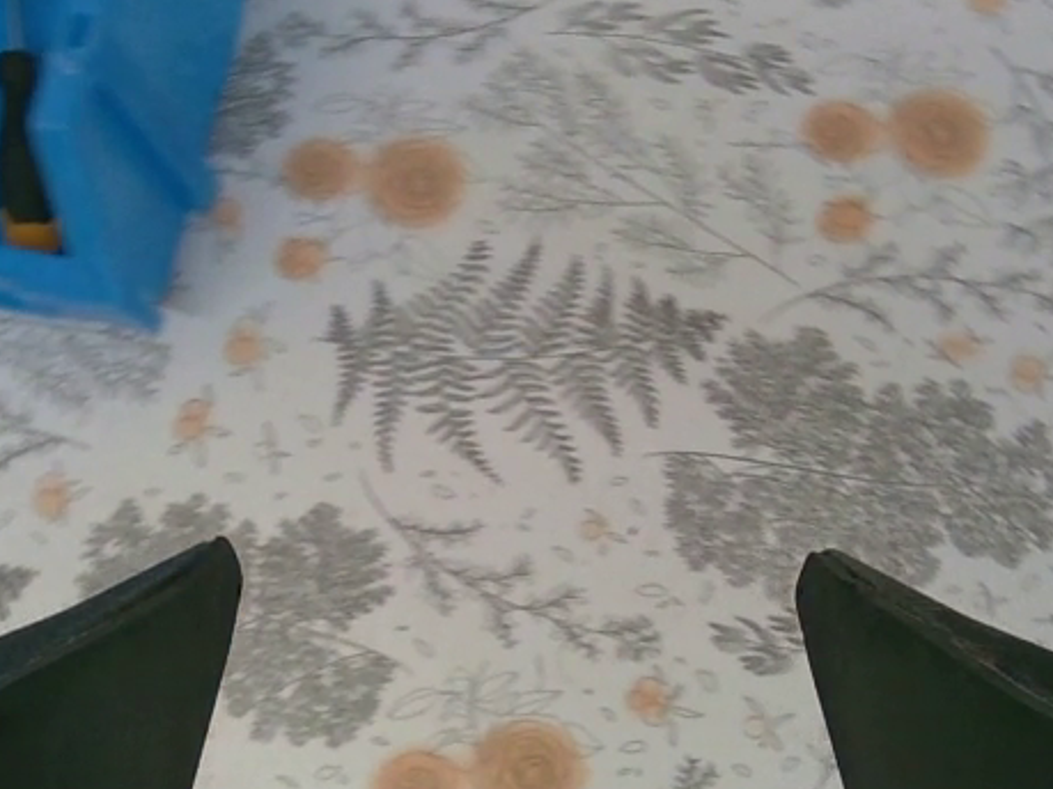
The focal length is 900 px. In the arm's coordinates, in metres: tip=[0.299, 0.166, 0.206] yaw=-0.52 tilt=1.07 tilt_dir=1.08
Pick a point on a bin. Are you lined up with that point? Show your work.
Bin: pixel (129, 65)
Going straight down, the gripper lands at: (545, 605)
Offset right in the picture ≈ -0.133 m
Offset up in the picture ≈ 0.167 m
Picture right, in the arm's axes = (cos(yaw), sin(yaw)) = (cos(-0.52), sin(-0.52)) = (0.868, -0.497)
Picture up, in the arm's axes = (-sin(yaw), cos(yaw)) = (0.497, 0.868)
Move = offset right × picture right + offset up × picture up = -0.133 × (0.868, -0.497) + 0.167 × (0.497, 0.868) = (-0.032, 0.211) m
New position = tip + move = (0.299, 0.166) + (-0.032, 0.211) = (0.267, 0.377) m
Length of the move = √((-0.032)² + 0.211²) = 0.213 m
Lined up (within 0.02 m)? 0.213 ≥ 0.02, so no
